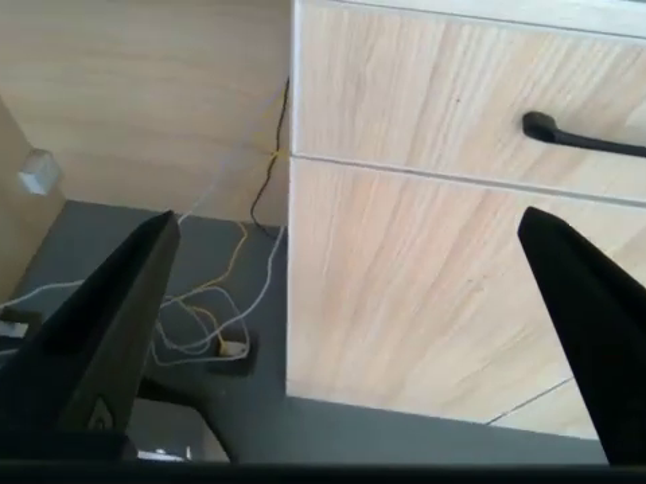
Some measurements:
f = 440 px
As far as I can tell, point (38, 440) is 6.3 centimeters from the camera.
As far as I can tell, point (388, 92) is 28.8 centimeters from the camera.
As far as I can tell, point (229, 332) is 118.0 centimeters from the camera.
As far as I can tell, point (76, 367) is 7.3 centimeters from the camera.
As far as I can tell, point (307, 432) is 106.5 centimeters from the camera.
As far as I can tell, point (474, 100) is 28.7 centimeters from the camera.
In camera coordinates, point (39, 53) has a depth of 92.4 centimeters.
